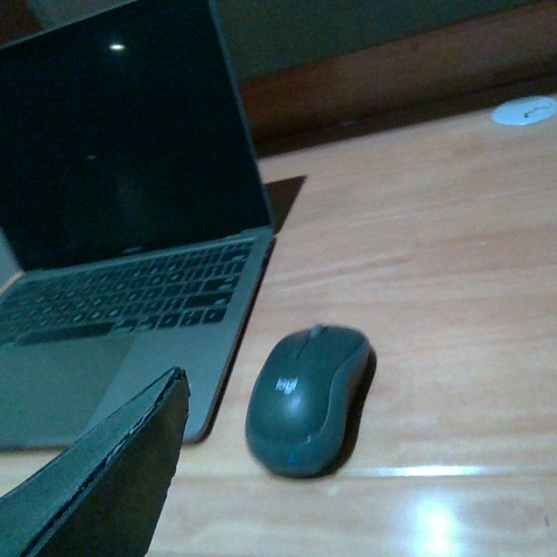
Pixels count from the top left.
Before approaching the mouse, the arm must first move 2.1 centimeters left and 9.1 centimeters down.
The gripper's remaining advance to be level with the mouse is 9.1 centimeters.
